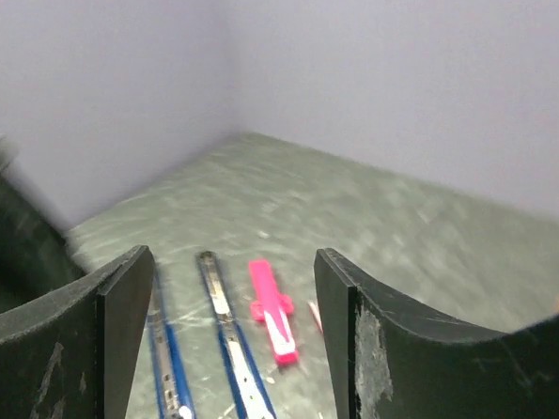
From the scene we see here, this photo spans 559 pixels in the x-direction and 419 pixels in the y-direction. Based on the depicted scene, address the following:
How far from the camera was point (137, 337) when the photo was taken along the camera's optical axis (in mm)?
128

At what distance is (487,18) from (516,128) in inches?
6.08

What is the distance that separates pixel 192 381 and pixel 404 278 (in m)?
0.29

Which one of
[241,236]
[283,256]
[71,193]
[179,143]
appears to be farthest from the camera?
[179,143]

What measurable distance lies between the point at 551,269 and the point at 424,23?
1.219ft

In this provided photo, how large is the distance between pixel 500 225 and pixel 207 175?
52.7 cm

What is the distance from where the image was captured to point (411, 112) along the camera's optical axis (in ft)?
2.25

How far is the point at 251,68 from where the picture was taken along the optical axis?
2.906ft

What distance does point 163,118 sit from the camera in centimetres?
86.8

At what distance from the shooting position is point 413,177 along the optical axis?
0.73m

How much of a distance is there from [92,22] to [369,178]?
0.57 meters

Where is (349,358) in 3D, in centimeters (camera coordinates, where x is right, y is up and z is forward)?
(1.7, -3.7, 10.3)

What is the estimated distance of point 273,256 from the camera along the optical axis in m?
0.61

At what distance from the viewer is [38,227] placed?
22.7 centimetres

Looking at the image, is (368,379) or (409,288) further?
(409,288)

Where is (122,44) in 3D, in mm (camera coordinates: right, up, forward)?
(-298, 313, 749)

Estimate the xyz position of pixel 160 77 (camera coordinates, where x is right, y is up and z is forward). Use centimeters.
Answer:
(-25.0, 27.6, 83.3)

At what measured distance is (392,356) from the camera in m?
0.07

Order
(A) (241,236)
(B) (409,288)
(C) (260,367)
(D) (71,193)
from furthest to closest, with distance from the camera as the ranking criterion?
(D) (71,193)
(A) (241,236)
(B) (409,288)
(C) (260,367)

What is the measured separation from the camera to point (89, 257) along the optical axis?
662mm

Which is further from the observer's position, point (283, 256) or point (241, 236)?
point (241, 236)

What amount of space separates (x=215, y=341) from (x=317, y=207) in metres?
0.29

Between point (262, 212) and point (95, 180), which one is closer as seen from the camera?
point (262, 212)
